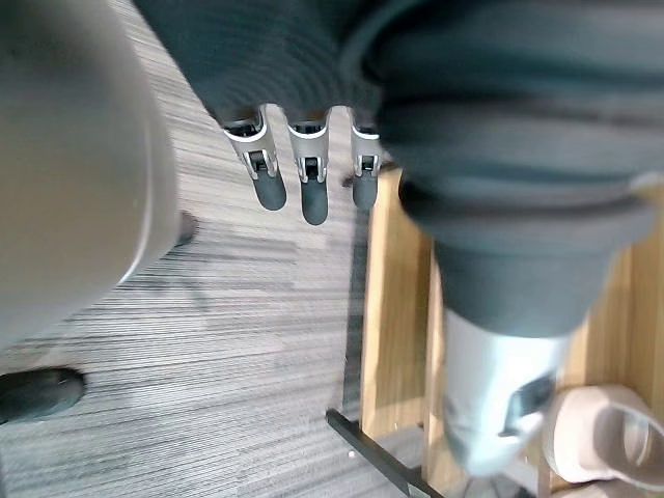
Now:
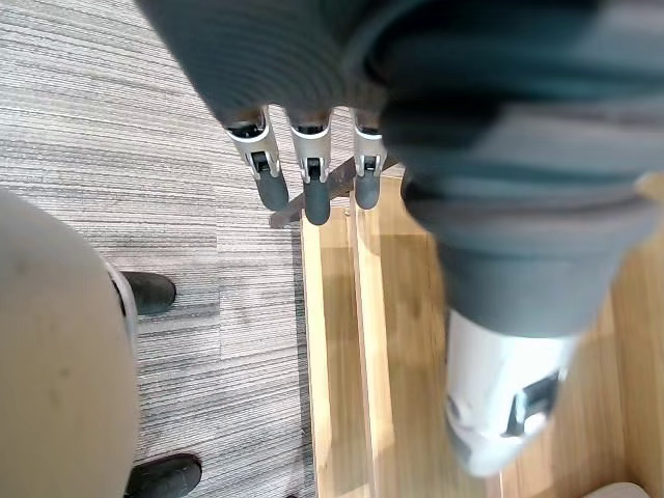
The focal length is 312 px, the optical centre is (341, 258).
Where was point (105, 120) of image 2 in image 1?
hidden
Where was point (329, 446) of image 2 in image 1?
[375, 369]
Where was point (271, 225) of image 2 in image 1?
[345, 184]
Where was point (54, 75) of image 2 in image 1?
hidden
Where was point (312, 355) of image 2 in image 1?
[372, 294]
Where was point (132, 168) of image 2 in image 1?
hidden
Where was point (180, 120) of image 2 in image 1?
hidden
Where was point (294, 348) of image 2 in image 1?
[347, 290]
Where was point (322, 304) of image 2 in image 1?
[385, 254]
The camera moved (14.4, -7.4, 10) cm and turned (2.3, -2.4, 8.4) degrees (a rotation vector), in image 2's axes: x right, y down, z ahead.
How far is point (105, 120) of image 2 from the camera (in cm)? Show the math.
Same point in image 1: hidden, so can't triangulate
Estimated depth ≈ 47.6 cm
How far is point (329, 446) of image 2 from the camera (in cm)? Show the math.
Same point in image 1: (375, 369)
Lens distortion: small
Corrected for the turn = (375, 369) rotated by (-2.3, 2.4, -8.4) degrees = (406, 377)
Shift in x = 406 - 329 = 77 px
Pixels from centre = 406 - 341 = 65 px
Depth = (focal length · move right - pixels from centre · move ahead) / shift = (312 · 14.4 - 65 · 10) / 77 = (4492.8 - 650) / 77 = 3842.8 / 77 = 49.9 cm
